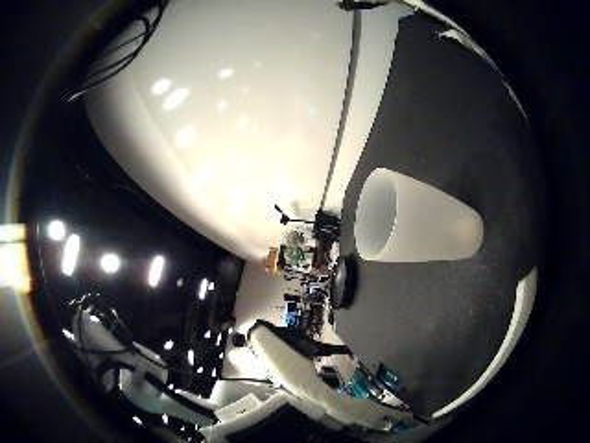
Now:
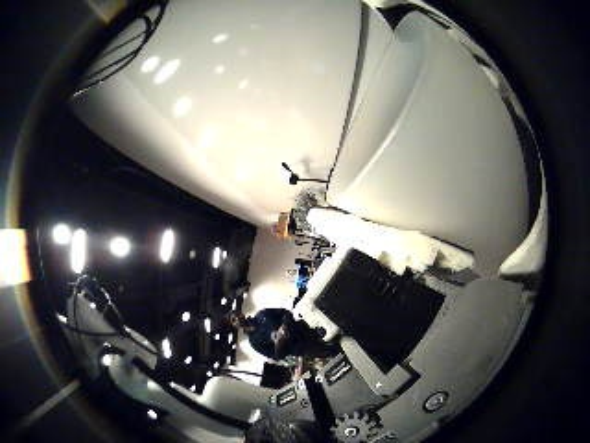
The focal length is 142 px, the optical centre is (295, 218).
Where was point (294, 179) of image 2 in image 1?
[284, 220]
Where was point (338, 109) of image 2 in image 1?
[323, 164]
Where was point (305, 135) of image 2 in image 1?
[295, 183]
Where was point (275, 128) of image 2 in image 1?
[270, 175]
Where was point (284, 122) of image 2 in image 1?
[278, 172]
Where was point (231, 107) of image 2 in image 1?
[233, 154]
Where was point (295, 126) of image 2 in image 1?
[287, 175]
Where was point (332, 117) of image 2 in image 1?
[318, 169]
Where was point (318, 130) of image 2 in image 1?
[306, 179]
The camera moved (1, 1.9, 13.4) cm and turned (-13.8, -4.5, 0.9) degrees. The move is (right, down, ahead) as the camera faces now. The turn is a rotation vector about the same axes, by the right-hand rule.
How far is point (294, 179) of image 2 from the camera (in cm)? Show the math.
Match in image 1: (284, 220)
Lens distortion: small
Without the rotation = (284, 220) rotated by (13.8, 4.5, -0.9) degrees = (295, 185)
Shift in y = 185 − 179 = 6 px, too small to triangulate
Depth ≈ 118.6 cm
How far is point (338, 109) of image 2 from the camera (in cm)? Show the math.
Match in image 1: (323, 164)
Lens distortion: too large to triangulate
Depth ≈ 59.1 cm
